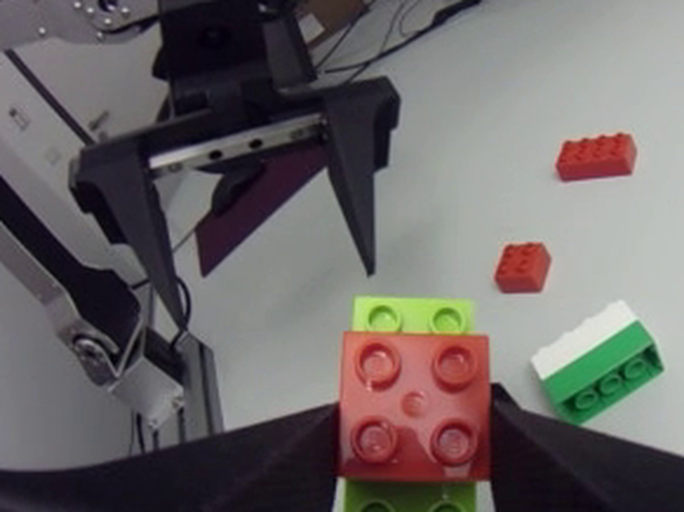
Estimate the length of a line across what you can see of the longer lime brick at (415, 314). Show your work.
Physical size ~ 3.1 cm
Edge pixels: (353, 314), (473, 314)
Size in the image = 473 - 353 = 120 px
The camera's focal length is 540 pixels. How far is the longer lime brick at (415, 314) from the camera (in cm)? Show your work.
Depth = focal length * physical size / size in the image = 540 * 3.1 / 120 = 13.9 cm
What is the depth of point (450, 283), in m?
0.436
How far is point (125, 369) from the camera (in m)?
0.445
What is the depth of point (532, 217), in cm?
43.3
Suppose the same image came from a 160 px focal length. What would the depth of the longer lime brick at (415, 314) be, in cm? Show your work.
Depth = focal length * physical size / size in the image = 160 * 3.1 / 120 = 4.1 cm
